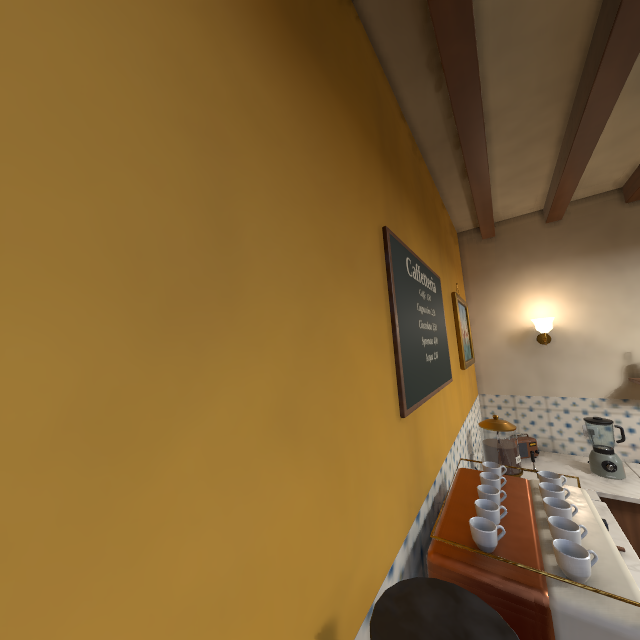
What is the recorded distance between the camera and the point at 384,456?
2.129 ft

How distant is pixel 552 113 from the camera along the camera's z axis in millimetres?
1347

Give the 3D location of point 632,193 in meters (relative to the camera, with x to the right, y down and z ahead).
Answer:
(2.302, -0.932, 1.932)

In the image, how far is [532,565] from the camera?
0.585 m

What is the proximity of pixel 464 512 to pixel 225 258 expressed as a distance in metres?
0.964

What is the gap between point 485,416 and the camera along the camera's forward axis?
249.1cm

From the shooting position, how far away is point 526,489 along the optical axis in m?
0.881

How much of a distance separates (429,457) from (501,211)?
2355mm

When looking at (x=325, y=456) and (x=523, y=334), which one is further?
(x=523, y=334)

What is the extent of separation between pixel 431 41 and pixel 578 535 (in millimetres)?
1610

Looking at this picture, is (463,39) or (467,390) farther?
(467,390)

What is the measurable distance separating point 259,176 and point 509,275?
2.777 meters

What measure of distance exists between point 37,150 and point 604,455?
9.380 ft

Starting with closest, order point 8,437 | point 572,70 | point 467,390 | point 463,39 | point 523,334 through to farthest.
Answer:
1. point 8,437
2. point 463,39
3. point 572,70
4. point 467,390
5. point 523,334

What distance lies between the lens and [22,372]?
0.603 feet

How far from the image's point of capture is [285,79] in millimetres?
494

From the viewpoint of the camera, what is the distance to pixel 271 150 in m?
0.435

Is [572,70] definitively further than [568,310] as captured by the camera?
No

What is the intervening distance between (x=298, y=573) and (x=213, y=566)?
16.1 centimetres

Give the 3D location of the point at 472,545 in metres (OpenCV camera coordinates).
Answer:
(0.380, 0.562, 0.653)

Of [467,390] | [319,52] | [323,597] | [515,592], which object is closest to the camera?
[323,597]

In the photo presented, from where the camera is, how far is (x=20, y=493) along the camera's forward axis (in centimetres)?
17.7

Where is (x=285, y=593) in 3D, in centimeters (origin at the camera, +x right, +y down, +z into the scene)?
(-4.6, 36.3, 34.8)
